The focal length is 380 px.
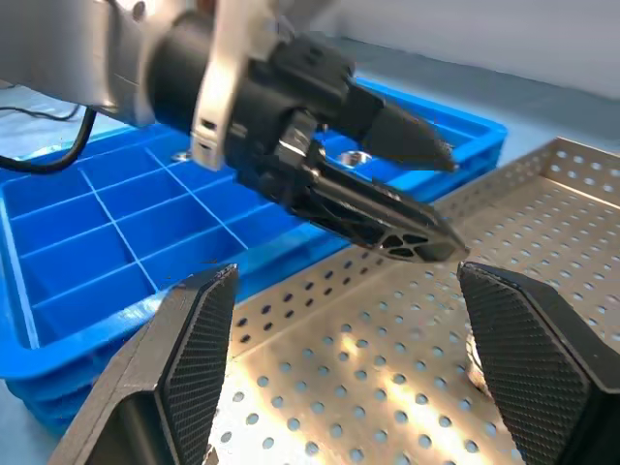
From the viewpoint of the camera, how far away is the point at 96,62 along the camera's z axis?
0.486ft

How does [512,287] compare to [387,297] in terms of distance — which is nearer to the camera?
[512,287]

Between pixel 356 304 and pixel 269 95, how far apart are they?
15.5 centimetres

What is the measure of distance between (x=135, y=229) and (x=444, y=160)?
216 mm

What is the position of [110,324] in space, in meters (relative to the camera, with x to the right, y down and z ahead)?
(-0.087, 0.042, 0.171)

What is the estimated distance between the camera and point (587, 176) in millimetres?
334

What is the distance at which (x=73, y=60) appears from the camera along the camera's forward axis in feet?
0.485

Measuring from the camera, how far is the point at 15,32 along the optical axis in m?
0.145

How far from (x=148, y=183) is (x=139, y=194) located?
1.2 centimetres

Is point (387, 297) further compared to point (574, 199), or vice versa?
point (574, 199)

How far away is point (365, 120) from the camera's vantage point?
0.581ft

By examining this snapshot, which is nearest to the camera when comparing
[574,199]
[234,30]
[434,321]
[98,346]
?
[234,30]

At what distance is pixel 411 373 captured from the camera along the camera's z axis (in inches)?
8.50

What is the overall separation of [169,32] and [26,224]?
0.693 ft

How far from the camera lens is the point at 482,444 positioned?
0.607 ft

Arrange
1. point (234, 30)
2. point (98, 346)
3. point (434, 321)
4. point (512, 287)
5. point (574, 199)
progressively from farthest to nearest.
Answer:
point (574, 199), point (434, 321), point (98, 346), point (234, 30), point (512, 287)

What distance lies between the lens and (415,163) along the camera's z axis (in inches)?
7.37

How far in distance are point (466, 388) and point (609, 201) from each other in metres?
0.241

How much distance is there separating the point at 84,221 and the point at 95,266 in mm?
52

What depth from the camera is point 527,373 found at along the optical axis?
2.88 inches

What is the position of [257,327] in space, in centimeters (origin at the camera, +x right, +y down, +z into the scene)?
(-2.7, 5.7, 22.3)

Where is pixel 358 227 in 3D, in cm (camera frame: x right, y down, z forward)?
(2.4, -0.2, 16.3)

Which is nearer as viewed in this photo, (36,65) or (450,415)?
(36,65)
